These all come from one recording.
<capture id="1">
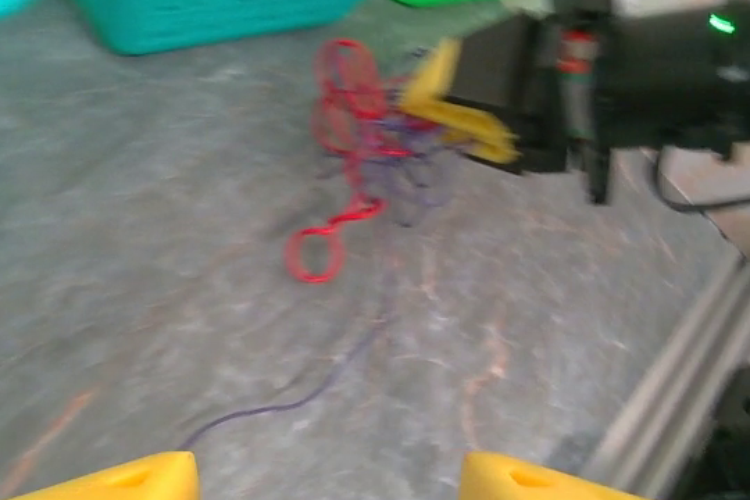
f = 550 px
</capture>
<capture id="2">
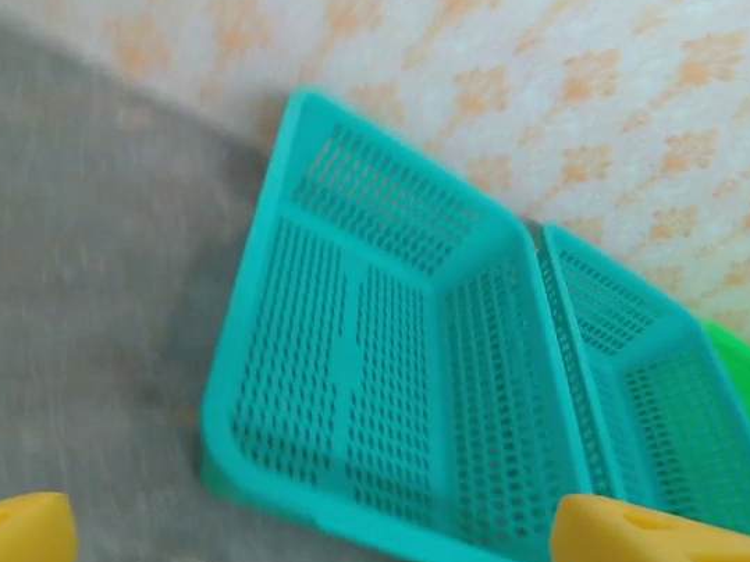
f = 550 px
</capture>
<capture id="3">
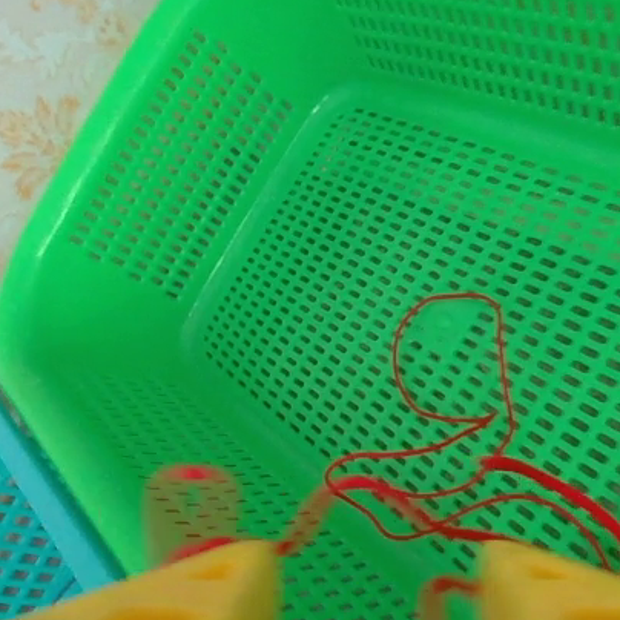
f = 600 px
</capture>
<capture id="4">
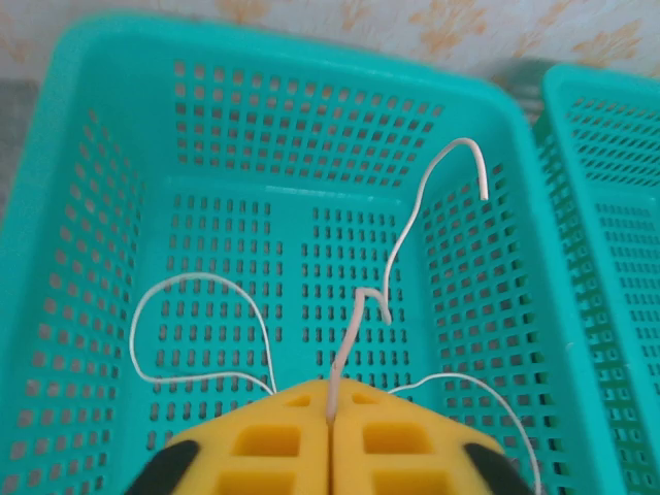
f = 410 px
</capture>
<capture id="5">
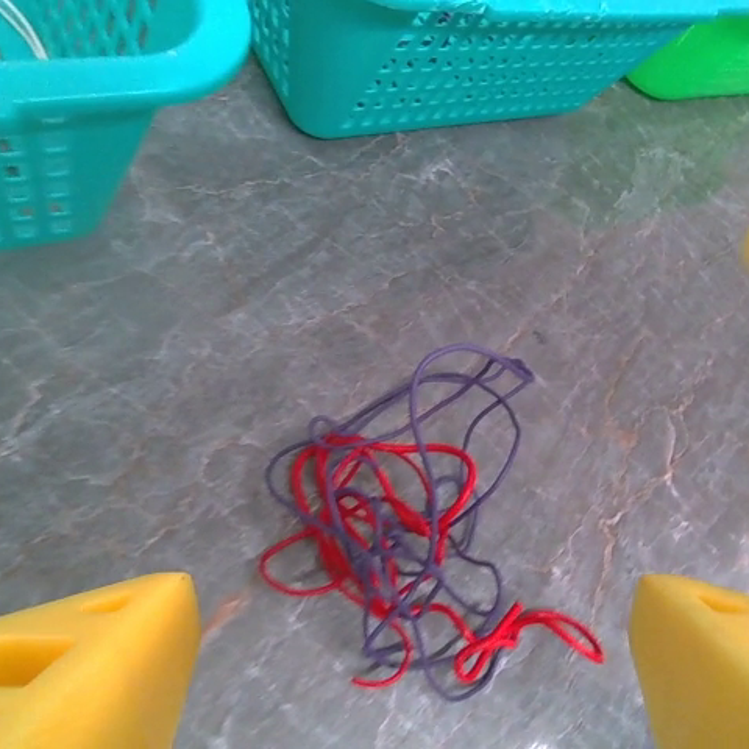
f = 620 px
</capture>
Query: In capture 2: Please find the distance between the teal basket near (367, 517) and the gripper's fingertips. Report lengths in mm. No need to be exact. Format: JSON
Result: {"answer_mm": 170}
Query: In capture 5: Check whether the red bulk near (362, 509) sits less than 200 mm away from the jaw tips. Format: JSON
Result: {"answer": true}
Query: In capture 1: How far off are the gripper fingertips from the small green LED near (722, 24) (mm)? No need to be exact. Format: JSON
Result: {"answer_mm": 225}
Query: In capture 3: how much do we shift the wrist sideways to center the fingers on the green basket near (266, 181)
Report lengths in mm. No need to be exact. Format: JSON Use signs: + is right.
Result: {"right_mm": -67}
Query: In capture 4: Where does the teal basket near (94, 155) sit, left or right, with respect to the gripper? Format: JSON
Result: {"answer": "left"}
